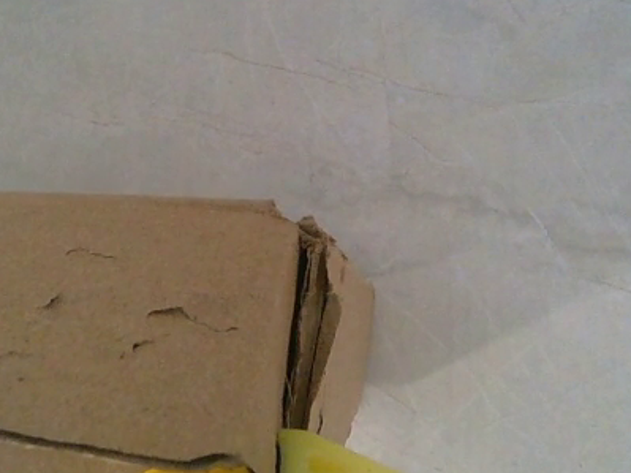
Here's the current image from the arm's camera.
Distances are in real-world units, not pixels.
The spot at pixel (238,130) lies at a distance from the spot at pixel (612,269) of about 6.1 inches.
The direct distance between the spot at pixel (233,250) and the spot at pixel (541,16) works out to 7.9 inches.
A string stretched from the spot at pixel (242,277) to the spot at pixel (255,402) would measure 0.8 inches.
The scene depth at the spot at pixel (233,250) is 3.8 inches.
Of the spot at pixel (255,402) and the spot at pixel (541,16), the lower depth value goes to the spot at pixel (255,402).
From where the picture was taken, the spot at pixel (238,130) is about 10.4 inches away.
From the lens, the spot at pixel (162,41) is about 10.6 inches away.
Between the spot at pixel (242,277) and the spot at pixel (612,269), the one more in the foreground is the spot at pixel (242,277).
